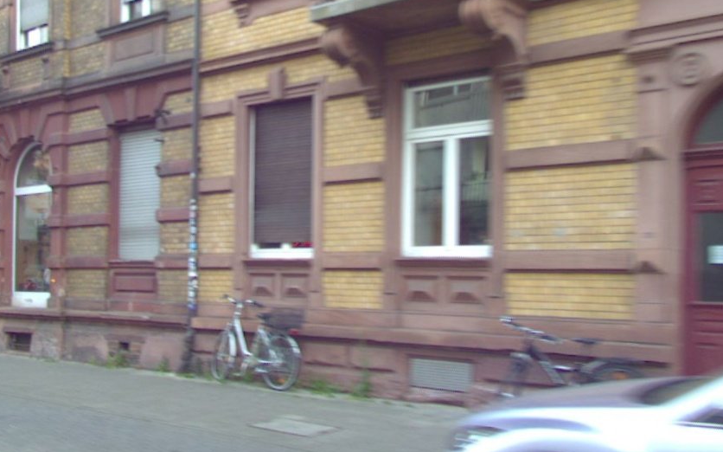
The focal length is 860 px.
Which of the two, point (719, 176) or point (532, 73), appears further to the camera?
point (532, 73)

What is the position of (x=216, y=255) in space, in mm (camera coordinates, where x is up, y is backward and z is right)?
(-404, -12180, -2081)

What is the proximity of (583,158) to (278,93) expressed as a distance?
4254 millimetres

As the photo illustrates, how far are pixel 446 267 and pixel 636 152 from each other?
2363 millimetres

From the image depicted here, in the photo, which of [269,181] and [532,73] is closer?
[532,73]

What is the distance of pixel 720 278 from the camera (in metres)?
8.76

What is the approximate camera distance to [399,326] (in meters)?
10.3

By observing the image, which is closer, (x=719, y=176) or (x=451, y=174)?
(x=719, y=176)

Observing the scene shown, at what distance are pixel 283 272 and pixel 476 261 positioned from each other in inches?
115

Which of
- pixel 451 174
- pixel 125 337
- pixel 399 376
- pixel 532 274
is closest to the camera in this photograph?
pixel 532 274

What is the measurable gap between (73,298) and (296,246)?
15.2 ft

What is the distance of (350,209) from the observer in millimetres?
10880

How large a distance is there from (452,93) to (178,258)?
454 cm

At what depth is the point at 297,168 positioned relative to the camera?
1165 cm

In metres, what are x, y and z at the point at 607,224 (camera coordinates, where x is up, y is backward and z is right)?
(0.00, -9.09, 2.43)

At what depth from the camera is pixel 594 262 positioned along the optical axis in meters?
9.05

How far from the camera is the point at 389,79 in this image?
10.6 m

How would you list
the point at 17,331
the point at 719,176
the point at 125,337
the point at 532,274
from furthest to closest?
the point at 17,331
the point at 125,337
the point at 532,274
the point at 719,176

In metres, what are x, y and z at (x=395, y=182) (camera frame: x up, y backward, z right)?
(0.50, -10.53, 0.38)

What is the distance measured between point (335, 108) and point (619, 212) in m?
3.79

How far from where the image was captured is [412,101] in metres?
10.7

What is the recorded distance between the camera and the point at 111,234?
13.7m

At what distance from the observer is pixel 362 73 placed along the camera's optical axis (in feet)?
34.7
